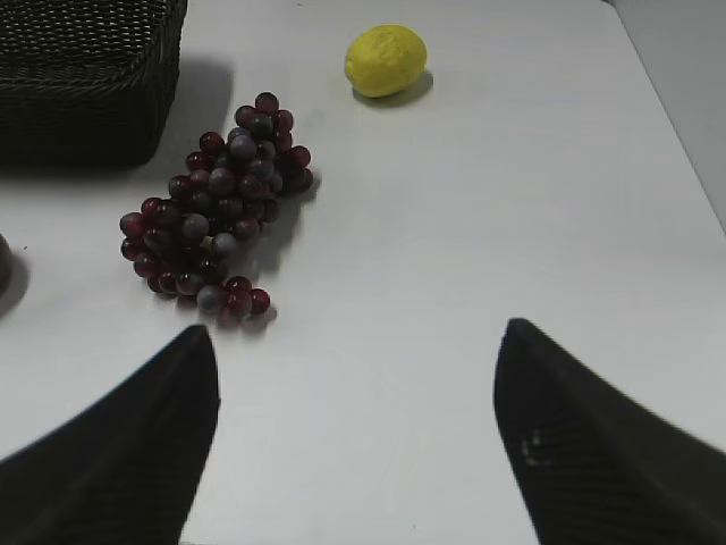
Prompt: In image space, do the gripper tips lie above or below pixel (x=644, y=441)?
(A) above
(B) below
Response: A

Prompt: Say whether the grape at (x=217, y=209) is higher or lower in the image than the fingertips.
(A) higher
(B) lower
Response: A

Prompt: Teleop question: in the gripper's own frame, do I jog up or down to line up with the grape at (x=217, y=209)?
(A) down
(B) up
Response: A

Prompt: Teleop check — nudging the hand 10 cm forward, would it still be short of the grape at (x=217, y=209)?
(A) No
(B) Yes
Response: B

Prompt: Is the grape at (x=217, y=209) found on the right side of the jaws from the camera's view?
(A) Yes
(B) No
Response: B

